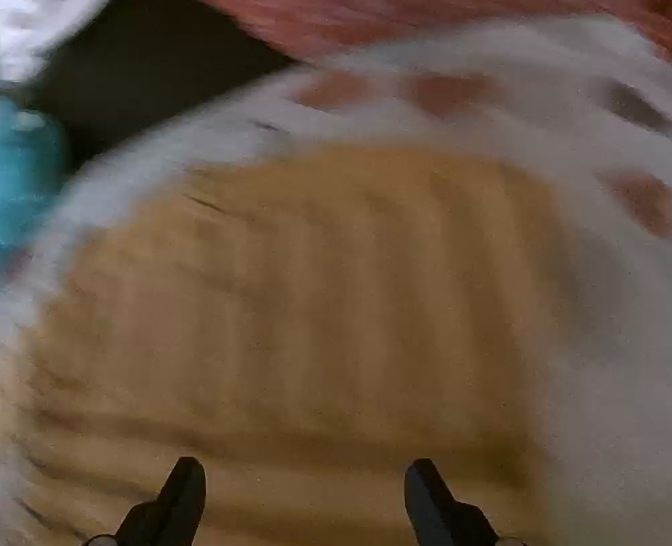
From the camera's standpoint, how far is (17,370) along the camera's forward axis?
1.107ft

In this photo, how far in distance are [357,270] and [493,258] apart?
8.3 centimetres

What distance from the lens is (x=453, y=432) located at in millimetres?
186

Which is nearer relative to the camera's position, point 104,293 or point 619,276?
point 619,276

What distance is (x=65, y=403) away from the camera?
0.256 metres

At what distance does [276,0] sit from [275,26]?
0.037m

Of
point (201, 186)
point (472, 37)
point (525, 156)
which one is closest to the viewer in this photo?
point (525, 156)

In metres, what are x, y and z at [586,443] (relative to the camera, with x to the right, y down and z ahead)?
(0.129, 0.078, 0.169)

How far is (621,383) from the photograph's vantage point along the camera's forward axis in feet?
0.592

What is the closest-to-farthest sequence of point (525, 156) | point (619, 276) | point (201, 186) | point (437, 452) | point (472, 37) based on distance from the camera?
point (437, 452) → point (619, 276) → point (525, 156) → point (201, 186) → point (472, 37)

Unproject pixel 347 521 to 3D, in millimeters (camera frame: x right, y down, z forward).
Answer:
(7, 117, 172)

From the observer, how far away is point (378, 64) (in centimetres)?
40.4

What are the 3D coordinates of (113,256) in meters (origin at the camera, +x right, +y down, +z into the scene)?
(-0.196, -0.022, 0.333)

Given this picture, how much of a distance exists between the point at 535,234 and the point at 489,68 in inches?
8.52

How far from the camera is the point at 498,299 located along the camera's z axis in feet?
0.707

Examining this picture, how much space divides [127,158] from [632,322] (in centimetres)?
54.5

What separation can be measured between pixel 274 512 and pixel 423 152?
244 mm

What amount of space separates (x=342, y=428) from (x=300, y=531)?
0.057 meters

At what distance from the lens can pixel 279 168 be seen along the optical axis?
1.026 ft

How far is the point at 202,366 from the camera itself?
24.5 centimetres

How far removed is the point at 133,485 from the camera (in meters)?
0.206

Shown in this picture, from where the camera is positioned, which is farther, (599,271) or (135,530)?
(599,271)
